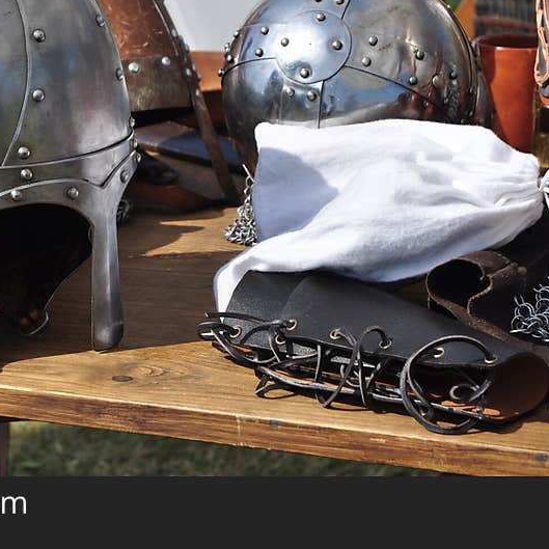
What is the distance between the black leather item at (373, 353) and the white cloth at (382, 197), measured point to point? around 14 centimetres
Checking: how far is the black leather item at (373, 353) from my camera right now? around 116 centimetres
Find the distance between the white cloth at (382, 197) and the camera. around 125 centimetres
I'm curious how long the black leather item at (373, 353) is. around 23 centimetres
